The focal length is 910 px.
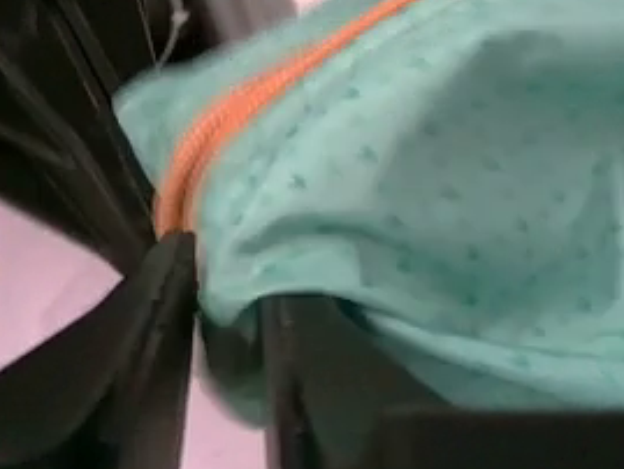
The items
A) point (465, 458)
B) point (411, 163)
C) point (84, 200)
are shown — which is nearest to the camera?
point (465, 458)

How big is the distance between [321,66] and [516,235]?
42 mm

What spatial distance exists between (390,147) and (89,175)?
3.11 inches

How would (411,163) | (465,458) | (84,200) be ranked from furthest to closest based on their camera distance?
(84,200) → (411,163) → (465,458)

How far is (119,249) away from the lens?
20.0 centimetres

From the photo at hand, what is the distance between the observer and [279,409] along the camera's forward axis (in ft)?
0.26

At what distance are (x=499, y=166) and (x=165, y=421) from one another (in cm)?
6.9

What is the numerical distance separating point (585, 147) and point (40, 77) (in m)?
0.10

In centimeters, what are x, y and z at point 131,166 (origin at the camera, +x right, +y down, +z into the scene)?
(-3.7, -1.4, 18.4)

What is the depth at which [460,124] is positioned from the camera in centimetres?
14.2

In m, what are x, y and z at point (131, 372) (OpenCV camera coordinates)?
(-0.017, 0.013, 0.087)

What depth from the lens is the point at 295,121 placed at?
0.471 feet

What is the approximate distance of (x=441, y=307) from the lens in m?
0.14

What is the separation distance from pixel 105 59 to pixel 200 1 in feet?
1.33

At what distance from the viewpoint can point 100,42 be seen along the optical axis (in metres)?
0.18

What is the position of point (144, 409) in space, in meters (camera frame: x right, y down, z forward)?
(-0.016, 0.016, 0.088)

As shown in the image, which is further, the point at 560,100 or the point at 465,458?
the point at 560,100

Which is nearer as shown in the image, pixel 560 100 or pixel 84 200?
pixel 560 100

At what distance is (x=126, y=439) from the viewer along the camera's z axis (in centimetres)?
7.7

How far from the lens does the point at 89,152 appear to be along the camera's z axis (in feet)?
0.60

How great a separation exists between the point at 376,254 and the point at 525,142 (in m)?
0.03

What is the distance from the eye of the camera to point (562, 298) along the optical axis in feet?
0.51

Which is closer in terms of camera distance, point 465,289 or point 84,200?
point 465,289
